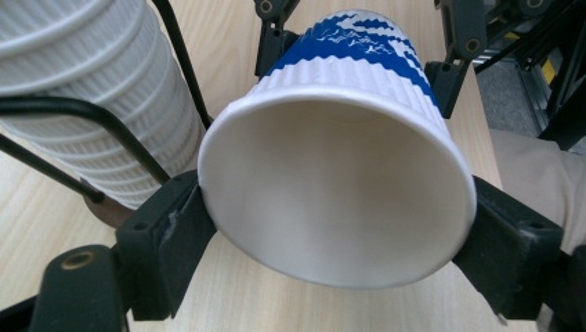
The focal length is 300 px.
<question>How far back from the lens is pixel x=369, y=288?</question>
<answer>roughly 9.1 cm</answer>
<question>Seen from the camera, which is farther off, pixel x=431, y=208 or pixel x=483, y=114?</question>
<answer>pixel x=483, y=114</answer>
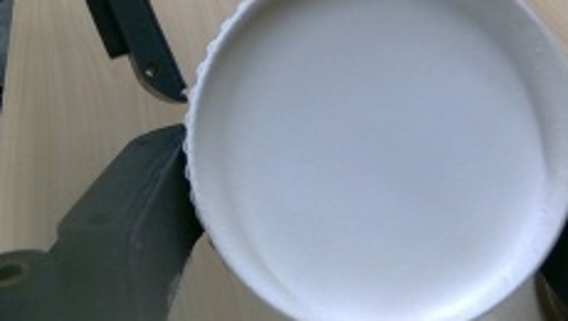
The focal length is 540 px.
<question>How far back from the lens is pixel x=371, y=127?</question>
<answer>roughly 8.3 cm</answer>
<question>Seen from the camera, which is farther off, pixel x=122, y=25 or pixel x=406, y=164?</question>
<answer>pixel x=122, y=25</answer>
